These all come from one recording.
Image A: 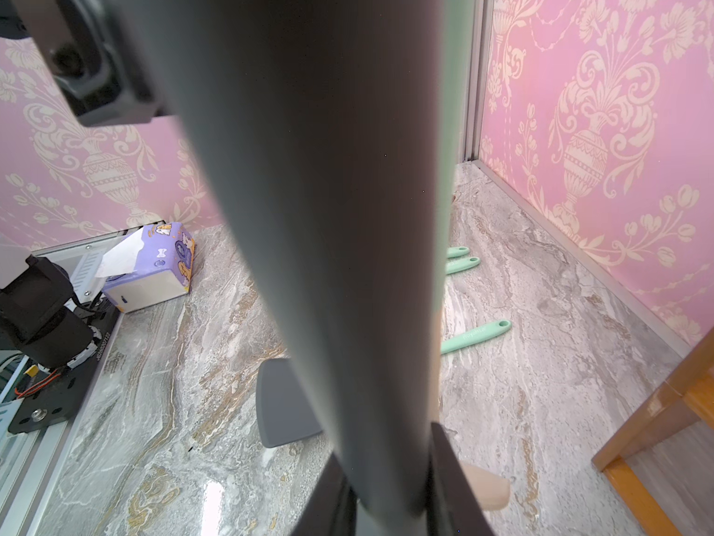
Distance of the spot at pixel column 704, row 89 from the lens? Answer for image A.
Maybe 10.9 inches.

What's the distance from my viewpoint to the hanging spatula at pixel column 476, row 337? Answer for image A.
I'd say 15.4 inches.

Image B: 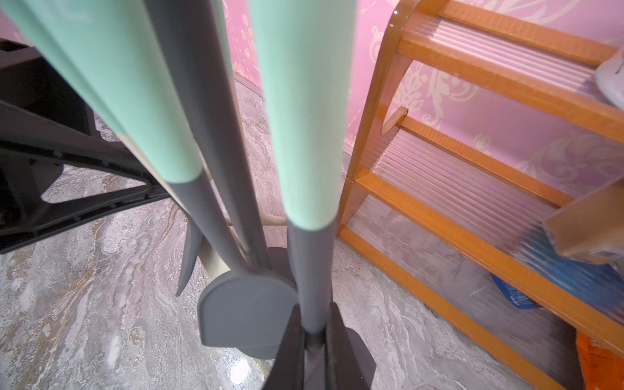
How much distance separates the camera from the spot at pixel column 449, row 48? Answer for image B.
That's 5.3 inches.

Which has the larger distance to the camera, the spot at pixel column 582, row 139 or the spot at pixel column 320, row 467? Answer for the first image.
Farther: the spot at pixel column 582, row 139

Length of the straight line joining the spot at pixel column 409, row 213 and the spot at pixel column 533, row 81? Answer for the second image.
The distance is about 5.3 inches.

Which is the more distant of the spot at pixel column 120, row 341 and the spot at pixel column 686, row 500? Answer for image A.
The spot at pixel column 120, row 341 is deeper.

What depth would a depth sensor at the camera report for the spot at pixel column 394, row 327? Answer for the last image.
I'd say 12.2 inches.

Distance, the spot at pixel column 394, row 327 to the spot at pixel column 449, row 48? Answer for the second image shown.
That's roughly 12.5 inches.

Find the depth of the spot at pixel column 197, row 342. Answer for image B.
Estimated at 11.3 inches.

